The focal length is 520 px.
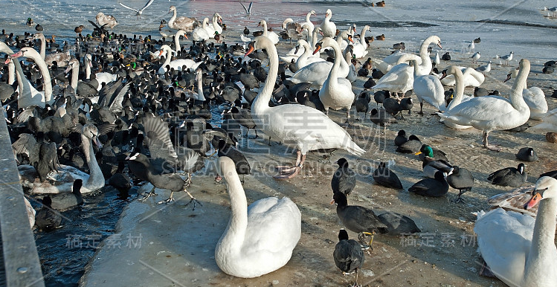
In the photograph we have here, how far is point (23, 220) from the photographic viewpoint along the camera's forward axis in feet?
16.4

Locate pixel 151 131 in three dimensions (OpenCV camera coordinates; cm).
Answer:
(-188, -17, 772)

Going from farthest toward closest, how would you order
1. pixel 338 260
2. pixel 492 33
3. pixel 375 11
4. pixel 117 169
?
pixel 375 11 > pixel 492 33 > pixel 117 169 > pixel 338 260

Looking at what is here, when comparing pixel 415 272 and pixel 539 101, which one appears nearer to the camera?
pixel 415 272

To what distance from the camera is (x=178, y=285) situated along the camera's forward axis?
477cm

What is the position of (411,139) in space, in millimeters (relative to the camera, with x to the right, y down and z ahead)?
(2155, -66, 8516)

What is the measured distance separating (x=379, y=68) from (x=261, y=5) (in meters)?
22.6

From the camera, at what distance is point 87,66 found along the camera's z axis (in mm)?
13436

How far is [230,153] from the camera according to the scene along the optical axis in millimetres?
7547

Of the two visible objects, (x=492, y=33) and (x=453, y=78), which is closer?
(x=453, y=78)

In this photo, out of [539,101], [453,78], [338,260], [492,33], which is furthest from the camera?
[492,33]

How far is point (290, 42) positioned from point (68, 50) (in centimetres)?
877

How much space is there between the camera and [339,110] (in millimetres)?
11399

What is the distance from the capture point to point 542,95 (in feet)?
33.5

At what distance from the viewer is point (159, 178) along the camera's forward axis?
654cm

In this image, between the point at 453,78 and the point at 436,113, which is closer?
the point at 436,113

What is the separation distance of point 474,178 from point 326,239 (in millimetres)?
2951

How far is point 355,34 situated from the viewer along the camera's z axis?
22.0m

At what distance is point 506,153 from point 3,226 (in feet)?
24.2

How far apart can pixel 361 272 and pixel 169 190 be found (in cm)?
311

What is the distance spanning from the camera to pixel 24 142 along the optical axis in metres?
7.59

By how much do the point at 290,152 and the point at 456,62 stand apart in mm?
10065

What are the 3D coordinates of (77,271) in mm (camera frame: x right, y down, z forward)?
(-2033, 1291, 5285)
